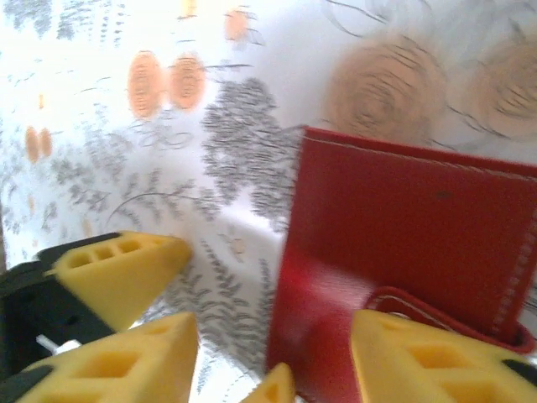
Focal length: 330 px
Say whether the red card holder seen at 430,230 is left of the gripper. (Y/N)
N.
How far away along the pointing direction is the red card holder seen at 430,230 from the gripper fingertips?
0.7 centimeters.
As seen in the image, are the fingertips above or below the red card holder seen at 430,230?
Below.
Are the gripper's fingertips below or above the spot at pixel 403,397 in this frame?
Above.
